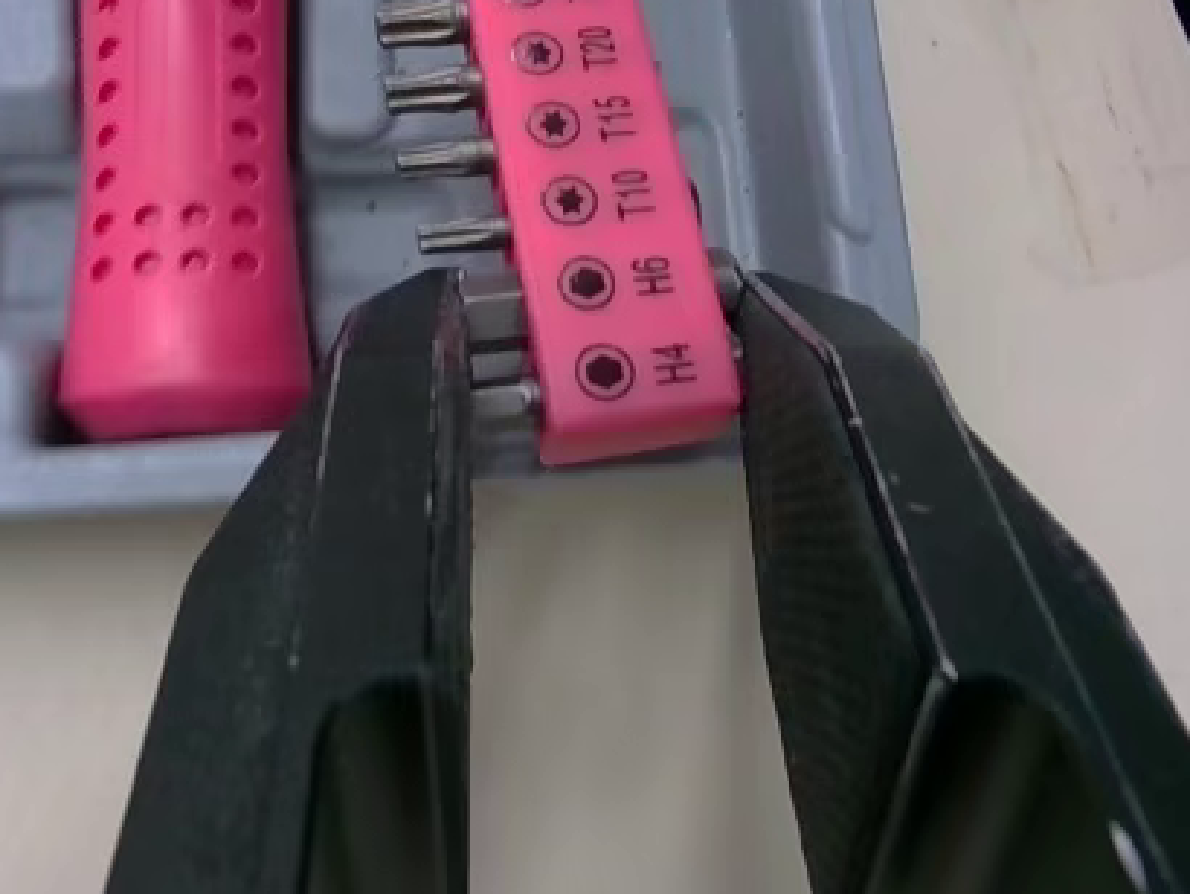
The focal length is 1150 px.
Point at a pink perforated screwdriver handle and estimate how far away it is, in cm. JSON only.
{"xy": [187, 323], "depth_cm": 10.1}
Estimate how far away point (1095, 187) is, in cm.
13.3
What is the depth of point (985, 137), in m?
0.134
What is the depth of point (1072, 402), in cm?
12.6
